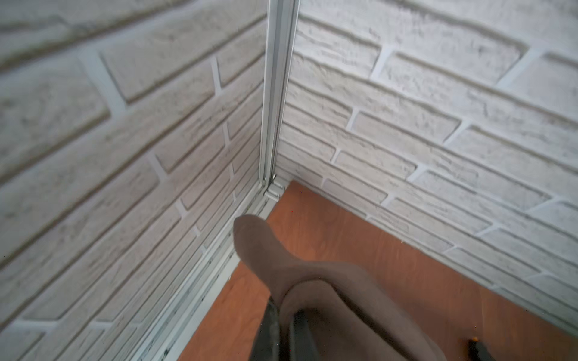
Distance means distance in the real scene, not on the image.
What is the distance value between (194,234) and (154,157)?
20.6 centimetres

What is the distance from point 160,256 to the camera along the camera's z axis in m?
0.309

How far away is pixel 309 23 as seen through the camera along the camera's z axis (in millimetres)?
301

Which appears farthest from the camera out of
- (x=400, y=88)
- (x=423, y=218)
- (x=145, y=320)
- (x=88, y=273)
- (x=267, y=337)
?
(x=423, y=218)

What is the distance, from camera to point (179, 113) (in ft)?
0.715

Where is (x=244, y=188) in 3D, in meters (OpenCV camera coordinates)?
(-0.102, 0.006, 0.515)

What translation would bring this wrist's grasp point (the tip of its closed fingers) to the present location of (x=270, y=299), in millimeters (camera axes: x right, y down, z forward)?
(-6, -6, -10)

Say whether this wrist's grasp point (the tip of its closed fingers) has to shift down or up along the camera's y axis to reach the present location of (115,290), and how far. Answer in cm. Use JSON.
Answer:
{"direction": "down", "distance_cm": 7.1}

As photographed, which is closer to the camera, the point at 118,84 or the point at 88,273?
the point at 118,84

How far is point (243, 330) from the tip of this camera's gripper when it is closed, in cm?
35.4

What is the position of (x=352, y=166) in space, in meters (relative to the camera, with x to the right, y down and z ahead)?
(0.148, -0.040, 0.442)

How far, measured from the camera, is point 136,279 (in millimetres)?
283

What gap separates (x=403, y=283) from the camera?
0.465 metres

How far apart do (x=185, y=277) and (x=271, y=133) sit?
1.138ft

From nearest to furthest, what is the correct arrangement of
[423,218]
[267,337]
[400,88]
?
[267,337] → [400,88] → [423,218]

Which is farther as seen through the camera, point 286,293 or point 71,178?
point 71,178

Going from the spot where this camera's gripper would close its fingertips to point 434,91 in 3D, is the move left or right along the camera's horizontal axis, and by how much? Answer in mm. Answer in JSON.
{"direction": "right", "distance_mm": 212}

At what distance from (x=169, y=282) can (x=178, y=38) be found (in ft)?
1.220

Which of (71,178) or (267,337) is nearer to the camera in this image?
(267,337)

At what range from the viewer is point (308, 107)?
15.69 inches

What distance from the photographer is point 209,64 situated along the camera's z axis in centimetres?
22.3

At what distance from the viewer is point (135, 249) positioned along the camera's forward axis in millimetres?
254

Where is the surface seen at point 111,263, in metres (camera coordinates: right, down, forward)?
(-0.193, 0.081, 0.226)

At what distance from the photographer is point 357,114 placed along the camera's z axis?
1.184 feet

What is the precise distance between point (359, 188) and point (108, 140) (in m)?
0.447

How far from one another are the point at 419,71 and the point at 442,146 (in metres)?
0.122

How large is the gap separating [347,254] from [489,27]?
0.415 metres
